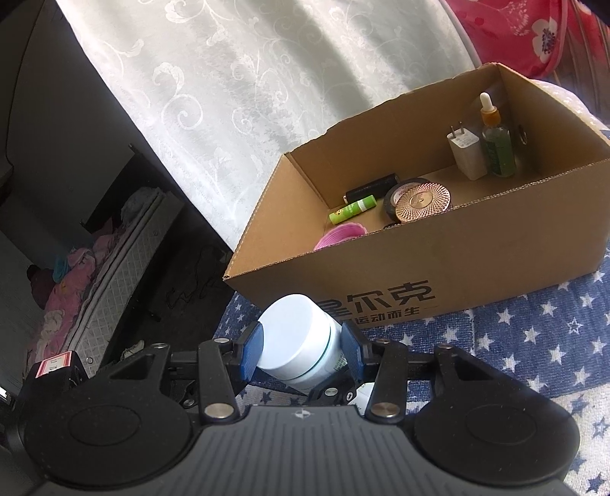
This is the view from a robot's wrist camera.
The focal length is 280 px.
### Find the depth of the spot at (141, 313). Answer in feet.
5.9 feet.

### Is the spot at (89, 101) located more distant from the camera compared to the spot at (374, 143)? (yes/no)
Yes.

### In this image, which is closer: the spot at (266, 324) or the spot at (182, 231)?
The spot at (266, 324).

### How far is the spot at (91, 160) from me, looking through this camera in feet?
6.6 feet.

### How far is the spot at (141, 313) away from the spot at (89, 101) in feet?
6.0 feet.

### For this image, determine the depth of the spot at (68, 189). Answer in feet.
7.5 feet.

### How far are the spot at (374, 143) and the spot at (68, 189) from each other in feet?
11.1 feet.

